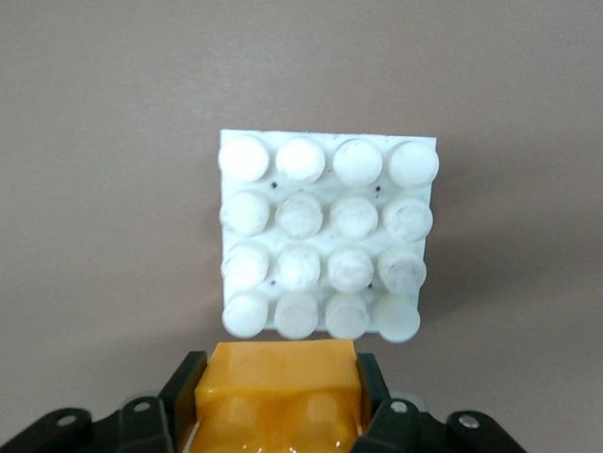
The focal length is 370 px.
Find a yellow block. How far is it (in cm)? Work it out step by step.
Location: (270, 396)
Opposite edges: (195, 396), (360, 396)
Span in pixels = 360 - 195 = 165 px
Physical span ≈ 6.1 cm
Depth = focal length * physical span / span in pixels = 370 * 6.1 / 165 = 13.7 cm
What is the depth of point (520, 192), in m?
0.230
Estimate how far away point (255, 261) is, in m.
0.220
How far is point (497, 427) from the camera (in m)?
0.102
